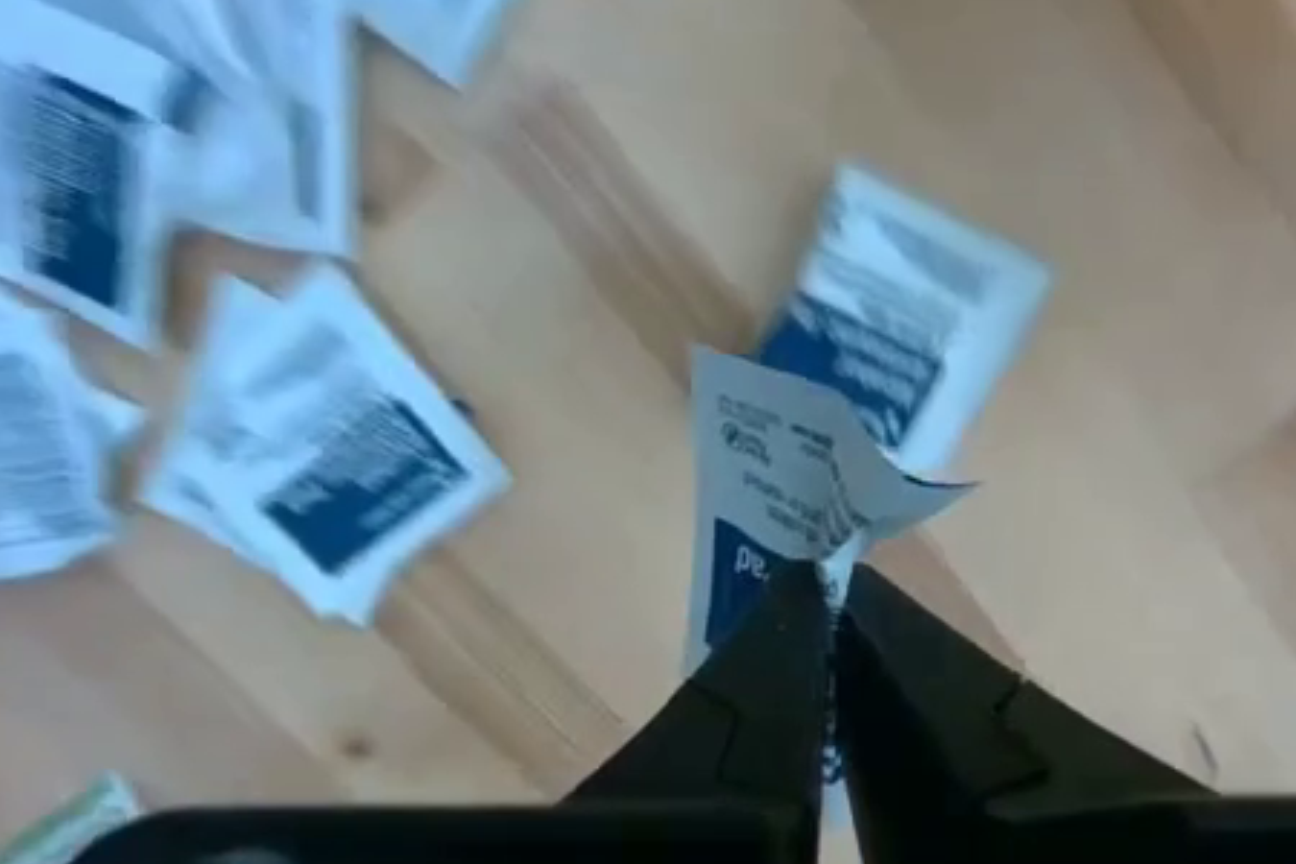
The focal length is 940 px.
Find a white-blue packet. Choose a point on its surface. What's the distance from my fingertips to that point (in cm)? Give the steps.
Where the fingertips would meet: pixel (844, 613), depth ~ 10.9 cm
White-blue packet: pixel (917, 300), depth ~ 16.8 cm
Ahead = object depth - fingertip depth = 16.8 - 10.9 = 5.9 cm
Right of the fingertips ~ 1.9 cm
Down from the fingertips ~ -4.6 cm
Total distance = sqrt(ahead**2 + right**2 + down**2) = sqrt(5.9**2 + 1.9**2 + (-4.6)**2) = 7.7 cm
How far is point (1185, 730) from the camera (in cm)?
19.4
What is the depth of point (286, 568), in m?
0.183
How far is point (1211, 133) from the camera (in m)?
0.160
